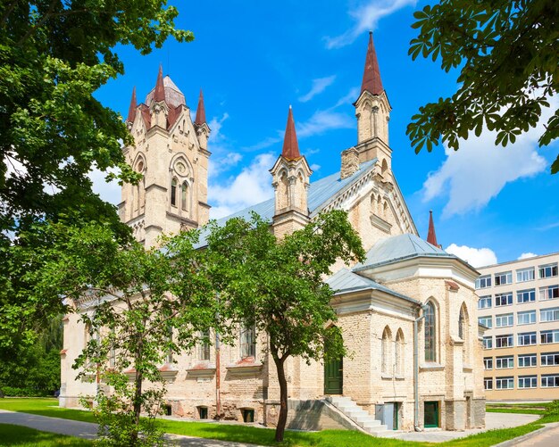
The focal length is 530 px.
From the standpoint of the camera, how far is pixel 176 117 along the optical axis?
3984 cm

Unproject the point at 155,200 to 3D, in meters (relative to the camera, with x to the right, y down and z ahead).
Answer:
(-8.57, -1.61, 36.56)

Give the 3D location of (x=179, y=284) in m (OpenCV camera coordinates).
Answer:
(-2.34, 1.41, 12.27)

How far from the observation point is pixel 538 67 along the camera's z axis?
4.38m

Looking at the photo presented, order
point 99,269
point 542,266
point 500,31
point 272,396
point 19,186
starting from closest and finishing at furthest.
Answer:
point 500,31, point 99,269, point 19,186, point 272,396, point 542,266

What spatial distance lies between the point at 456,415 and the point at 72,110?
18.7 m

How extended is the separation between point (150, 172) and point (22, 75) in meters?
26.3

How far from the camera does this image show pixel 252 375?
2267 cm

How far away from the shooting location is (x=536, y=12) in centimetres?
431

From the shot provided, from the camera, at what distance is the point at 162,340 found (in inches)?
474

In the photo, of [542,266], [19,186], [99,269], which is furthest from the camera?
[542,266]

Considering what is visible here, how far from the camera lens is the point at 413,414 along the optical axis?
2138 cm

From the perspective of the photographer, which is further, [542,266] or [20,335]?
[542,266]

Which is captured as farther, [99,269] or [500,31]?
[99,269]

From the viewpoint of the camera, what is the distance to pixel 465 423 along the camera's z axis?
72.1ft

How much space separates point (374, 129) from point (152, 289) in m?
19.6

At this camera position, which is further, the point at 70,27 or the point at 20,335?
the point at 70,27

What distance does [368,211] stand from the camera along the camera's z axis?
26.8 m

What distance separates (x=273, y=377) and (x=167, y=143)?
22.3 metres

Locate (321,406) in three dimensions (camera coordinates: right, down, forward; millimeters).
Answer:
(1509, 6653, 19172)

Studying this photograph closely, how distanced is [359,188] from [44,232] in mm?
16723

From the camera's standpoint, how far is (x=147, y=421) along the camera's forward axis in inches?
451

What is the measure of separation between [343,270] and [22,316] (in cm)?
1495
